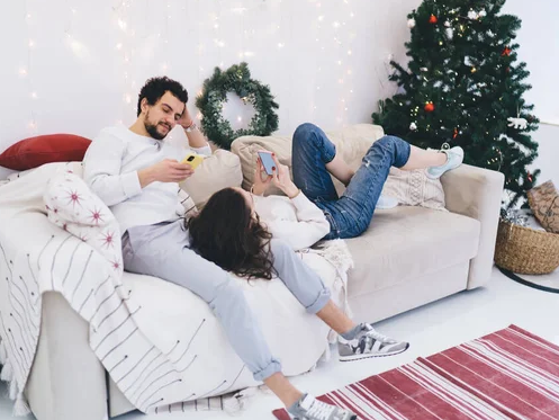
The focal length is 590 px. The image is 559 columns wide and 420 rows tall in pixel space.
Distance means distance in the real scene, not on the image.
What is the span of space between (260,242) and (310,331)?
0.37 metres

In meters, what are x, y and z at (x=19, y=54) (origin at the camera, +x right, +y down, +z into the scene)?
(-1.05, -0.63, 2.38)

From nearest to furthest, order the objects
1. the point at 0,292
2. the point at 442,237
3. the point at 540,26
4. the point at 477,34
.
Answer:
the point at 0,292
the point at 442,237
the point at 477,34
the point at 540,26

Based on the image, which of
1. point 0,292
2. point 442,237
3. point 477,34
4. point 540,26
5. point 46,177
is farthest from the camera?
point 540,26

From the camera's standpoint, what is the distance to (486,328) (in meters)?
2.50

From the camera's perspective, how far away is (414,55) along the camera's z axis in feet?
11.2

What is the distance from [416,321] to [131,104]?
159 centimetres

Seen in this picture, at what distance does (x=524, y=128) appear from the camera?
125 inches

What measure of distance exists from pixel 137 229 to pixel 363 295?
92 cm

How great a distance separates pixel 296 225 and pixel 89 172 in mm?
765

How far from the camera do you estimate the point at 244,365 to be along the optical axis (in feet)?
6.28

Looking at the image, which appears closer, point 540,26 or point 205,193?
point 205,193

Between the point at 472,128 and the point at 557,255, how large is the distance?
79cm

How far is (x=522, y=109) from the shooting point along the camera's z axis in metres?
3.20

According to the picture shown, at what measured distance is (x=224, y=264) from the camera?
6.56ft

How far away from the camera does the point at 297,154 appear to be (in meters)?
2.60

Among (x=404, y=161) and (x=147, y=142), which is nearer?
(x=147, y=142)

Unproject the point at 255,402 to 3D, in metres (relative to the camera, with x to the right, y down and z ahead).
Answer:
(-0.08, 0.63, 1.94)

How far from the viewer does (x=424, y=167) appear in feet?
9.00

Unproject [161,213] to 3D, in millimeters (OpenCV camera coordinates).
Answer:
(-403, 12, 2013)

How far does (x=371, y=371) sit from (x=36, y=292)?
1.20m

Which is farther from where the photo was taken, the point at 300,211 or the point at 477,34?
the point at 477,34

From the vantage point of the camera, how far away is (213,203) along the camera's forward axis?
6.57 ft
